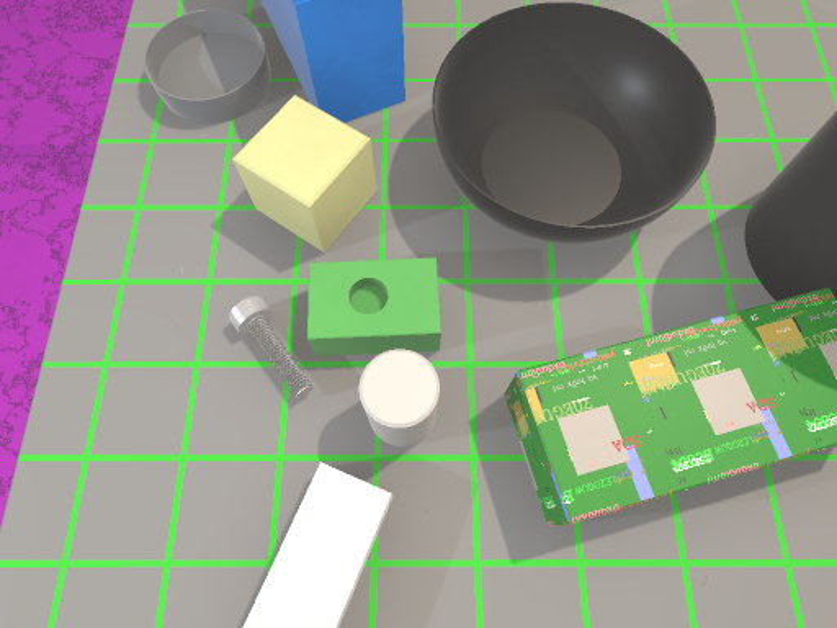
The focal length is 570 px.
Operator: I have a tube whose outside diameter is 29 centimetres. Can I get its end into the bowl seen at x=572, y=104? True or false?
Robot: false
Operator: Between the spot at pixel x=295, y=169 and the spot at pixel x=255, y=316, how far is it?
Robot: approx. 7 centimetres
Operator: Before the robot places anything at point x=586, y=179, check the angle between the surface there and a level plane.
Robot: approx. 0°
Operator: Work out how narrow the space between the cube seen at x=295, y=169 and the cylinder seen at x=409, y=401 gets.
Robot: approx. 8 centimetres
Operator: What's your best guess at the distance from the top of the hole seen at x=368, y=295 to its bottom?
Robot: approx. 1 centimetre
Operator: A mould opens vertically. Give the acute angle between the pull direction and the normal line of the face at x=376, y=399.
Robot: approx. 1°
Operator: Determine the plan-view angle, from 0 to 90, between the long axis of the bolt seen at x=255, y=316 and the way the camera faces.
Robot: approx. 37°
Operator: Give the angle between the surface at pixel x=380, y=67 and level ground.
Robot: approx. 90°
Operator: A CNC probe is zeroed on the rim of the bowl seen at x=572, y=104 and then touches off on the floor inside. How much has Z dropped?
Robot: approx. 5 centimetres
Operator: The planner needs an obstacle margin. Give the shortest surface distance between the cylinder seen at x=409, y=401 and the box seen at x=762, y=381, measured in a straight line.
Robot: approx. 3 centimetres
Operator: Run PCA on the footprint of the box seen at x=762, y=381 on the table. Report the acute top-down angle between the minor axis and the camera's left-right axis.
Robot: approx. 75°
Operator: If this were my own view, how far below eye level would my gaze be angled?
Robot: approx. 68°
